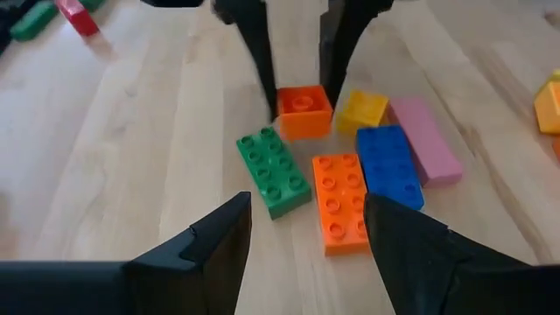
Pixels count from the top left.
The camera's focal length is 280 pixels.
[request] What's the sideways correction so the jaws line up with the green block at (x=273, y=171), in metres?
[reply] Left by 0.017 m
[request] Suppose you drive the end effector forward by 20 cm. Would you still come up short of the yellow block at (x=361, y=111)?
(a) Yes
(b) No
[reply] b
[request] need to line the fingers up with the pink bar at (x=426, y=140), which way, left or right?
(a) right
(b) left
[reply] a
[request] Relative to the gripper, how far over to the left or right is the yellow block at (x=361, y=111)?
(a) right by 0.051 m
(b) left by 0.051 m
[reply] a
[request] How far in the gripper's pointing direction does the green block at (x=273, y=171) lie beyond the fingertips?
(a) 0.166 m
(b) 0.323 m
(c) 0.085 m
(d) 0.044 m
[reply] c
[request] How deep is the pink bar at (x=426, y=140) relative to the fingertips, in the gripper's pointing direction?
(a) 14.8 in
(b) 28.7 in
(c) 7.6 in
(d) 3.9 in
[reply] d
